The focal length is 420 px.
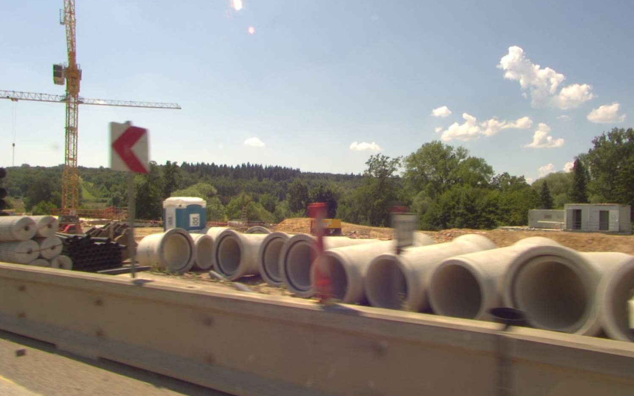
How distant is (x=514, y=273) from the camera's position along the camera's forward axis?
6078mm

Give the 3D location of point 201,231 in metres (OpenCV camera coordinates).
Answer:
(-4.09, 1.14, 14.64)

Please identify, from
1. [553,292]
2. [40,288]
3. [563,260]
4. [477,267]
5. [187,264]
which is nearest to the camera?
[40,288]

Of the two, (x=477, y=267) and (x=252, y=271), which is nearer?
(x=477, y=267)

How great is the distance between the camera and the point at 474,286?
300 inches

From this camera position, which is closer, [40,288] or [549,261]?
[40,288]

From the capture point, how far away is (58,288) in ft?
14.9

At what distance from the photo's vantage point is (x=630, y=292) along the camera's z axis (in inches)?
179

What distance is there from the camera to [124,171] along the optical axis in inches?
181

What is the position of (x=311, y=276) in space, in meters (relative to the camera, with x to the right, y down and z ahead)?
(-0.14, 1.78, 9.74)

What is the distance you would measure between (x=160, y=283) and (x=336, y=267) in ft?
11.7

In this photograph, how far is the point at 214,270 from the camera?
37.7ft

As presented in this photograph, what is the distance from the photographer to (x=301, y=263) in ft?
31.8

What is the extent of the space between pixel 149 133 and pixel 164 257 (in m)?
7.83

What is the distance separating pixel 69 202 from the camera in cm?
7585

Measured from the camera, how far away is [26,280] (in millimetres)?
4887

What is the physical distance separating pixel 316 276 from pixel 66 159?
3278 inches

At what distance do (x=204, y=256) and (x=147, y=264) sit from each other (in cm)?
206

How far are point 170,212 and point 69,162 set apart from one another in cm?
7385

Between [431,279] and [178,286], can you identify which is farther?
[178,286]

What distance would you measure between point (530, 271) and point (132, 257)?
14730 millimetres

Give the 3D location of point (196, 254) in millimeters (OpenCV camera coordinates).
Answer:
(-3750, 1678, 12798)

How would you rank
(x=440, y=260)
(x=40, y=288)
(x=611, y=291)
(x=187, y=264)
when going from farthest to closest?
(x=187, y=264) > (x=440, y=260) > (x=40, y=288) > (x=611, y=291)
